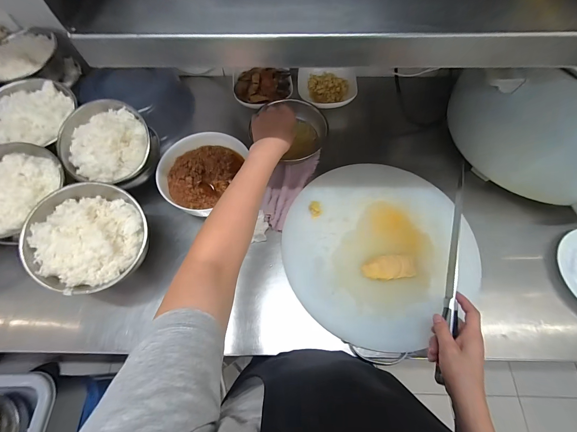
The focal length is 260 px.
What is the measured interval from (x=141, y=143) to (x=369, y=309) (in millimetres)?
519

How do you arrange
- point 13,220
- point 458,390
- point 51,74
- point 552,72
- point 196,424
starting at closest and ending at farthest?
point 196,424
point 458,390
point 552,72
point 13,220
point 51,74

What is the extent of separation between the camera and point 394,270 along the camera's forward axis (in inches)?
18.23

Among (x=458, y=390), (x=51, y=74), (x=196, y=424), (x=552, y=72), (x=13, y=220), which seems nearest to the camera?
(x=196, y=424)

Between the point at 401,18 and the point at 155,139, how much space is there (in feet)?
1.603

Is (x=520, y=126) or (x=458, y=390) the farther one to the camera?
(x=520, y=126)

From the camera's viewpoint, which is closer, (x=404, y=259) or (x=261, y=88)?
(x=404, y=259)

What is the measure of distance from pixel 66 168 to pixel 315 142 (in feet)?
1.630

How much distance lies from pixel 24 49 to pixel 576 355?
4.086 feet

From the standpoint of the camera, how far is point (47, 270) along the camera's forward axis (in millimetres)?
378

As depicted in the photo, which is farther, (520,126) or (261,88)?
(261,88)

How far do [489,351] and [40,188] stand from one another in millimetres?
822

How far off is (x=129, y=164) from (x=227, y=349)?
431mm

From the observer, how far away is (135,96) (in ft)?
1.918

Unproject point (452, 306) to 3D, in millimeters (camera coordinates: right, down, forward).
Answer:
(252, 139, 394)

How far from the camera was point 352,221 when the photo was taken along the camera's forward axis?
0.516 metres

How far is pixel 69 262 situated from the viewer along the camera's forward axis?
38.1 cm

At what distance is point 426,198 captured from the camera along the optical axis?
52.5 cm

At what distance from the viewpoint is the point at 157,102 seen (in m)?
0.612

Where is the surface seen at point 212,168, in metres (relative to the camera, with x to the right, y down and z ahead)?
(-0.162, -0.102, 0.546)

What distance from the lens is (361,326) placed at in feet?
1.446

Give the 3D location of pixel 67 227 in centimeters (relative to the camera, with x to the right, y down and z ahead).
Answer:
(-33.2, 1.7, 38.6)

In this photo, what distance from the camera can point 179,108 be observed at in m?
0.654
